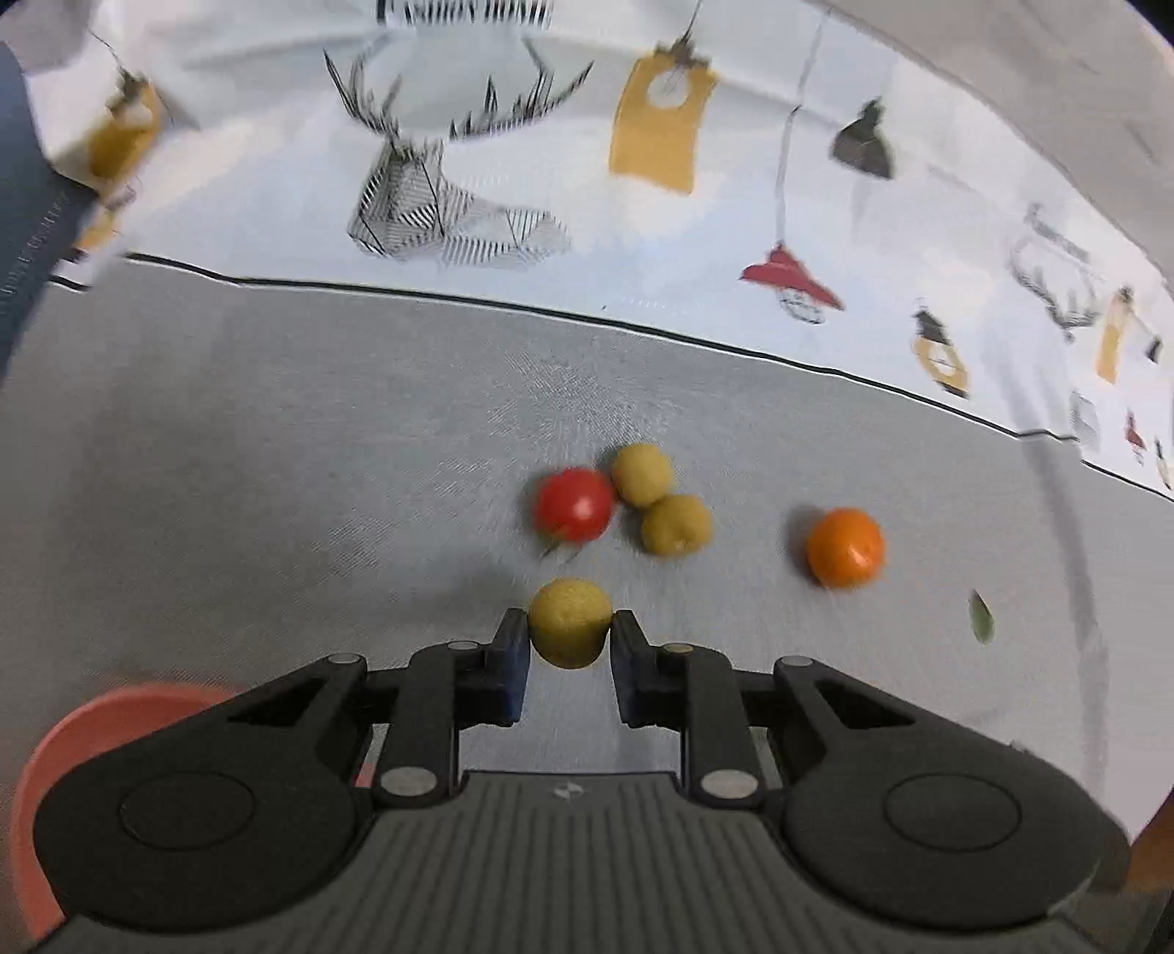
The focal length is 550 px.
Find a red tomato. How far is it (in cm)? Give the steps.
Position in the image: (573, 505)
Edges: (535, 495), (612, 514)
Span in pixels = √((612 - 535)² + (514 - 495)²) = 79 px
Real span ≈ 3.1 cm
Depth = focal length × real span / span in pixels = 550 × 3.1 / 79 = 21.6 cm
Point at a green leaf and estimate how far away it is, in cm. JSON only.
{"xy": [980, 624], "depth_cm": 25.1}
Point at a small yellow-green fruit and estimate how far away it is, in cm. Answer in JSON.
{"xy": [571, 622], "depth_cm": 13.4}
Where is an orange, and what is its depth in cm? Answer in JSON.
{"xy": [844, 547], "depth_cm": 22.1}
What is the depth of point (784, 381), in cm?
28.2
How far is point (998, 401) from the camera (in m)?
0.334
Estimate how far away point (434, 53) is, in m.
0.255
